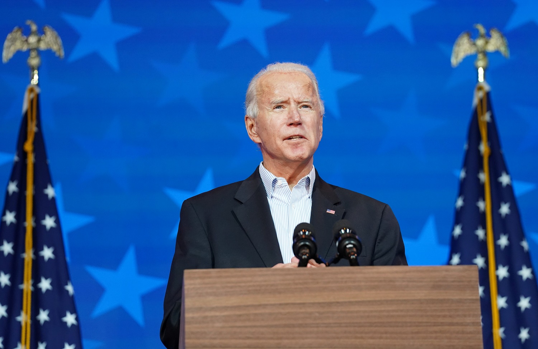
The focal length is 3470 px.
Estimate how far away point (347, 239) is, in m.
7.155
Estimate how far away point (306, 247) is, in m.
7.157
